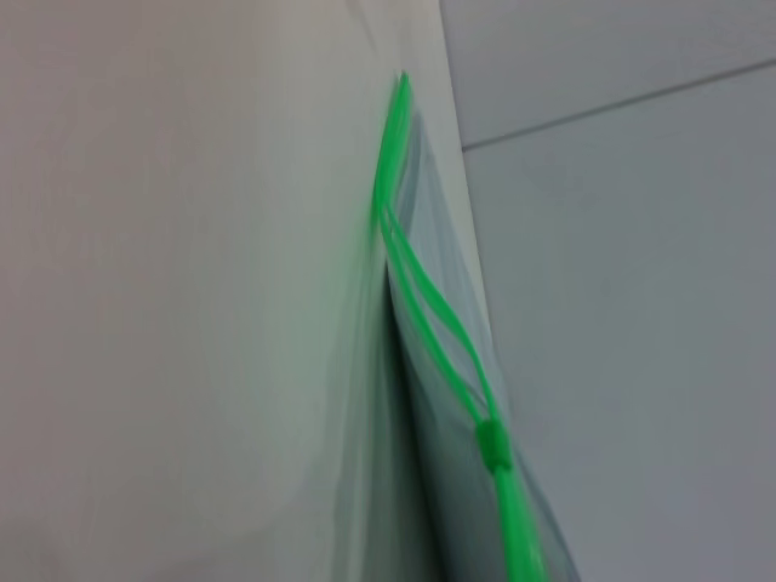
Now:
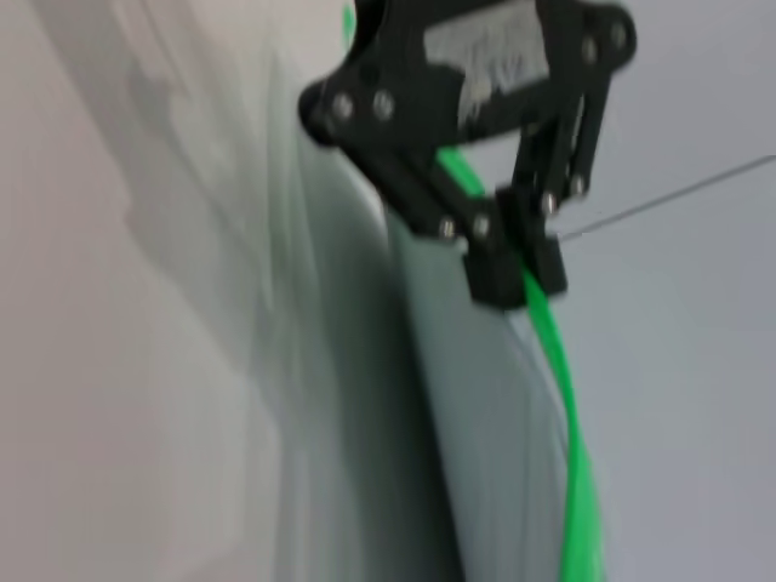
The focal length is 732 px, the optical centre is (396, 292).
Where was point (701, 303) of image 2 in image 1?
[702, 203]
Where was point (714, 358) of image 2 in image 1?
[705, 256]
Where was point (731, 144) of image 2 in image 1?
[759, 50]
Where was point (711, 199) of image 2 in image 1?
[730, 102]
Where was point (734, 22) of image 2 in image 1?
out of view
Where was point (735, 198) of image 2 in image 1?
[753, 104]
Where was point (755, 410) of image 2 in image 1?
[734, 308]
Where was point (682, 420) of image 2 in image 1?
[664, 309]
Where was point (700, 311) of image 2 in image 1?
[699, 210]
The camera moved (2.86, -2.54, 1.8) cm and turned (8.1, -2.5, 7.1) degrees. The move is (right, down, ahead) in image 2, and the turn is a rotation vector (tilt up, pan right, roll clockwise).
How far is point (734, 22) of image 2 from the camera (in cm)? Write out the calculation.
Same point in image 1: out of view, so can't triangulate
Depth by eye ≈ 52.7 cm
